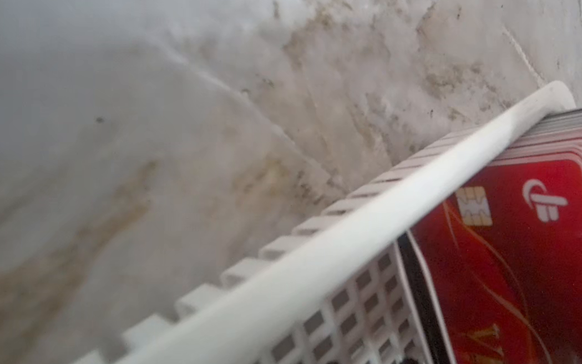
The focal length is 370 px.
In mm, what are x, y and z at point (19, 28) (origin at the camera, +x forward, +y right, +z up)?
(70, -42, 23)

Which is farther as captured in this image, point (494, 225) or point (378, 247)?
point (494, 225)

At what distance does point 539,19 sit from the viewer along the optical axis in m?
0.186

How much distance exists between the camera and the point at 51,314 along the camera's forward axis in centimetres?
7.2

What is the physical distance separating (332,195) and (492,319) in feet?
0.188

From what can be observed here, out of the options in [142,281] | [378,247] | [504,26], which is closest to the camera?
[378,247]

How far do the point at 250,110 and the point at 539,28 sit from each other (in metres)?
0.189

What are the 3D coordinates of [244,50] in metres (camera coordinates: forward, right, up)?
(0.091, -0.010, 0.029)

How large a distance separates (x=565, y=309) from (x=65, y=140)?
0.114 m

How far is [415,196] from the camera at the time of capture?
6.3cm

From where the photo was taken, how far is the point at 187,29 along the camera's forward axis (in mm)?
84

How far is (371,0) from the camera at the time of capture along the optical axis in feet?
0.373

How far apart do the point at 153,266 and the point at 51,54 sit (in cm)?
3.9

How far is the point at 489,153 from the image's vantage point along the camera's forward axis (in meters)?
0.078

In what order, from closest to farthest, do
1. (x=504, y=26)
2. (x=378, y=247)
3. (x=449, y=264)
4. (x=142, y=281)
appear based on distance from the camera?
(x=378, y=247) → (x=142, y=281) → (x=449, y=264) → (x=504, y=26)

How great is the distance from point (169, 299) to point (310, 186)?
4.0cm

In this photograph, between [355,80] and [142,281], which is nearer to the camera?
[142,281]

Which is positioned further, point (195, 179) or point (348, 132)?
point (348, 132)

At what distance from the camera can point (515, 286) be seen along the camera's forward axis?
9.1cm

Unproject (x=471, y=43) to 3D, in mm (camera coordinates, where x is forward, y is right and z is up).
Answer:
(146, 78, 56)

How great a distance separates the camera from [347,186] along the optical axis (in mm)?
108

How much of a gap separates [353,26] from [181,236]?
72 millimetres

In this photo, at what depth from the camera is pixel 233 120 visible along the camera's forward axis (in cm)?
8.9
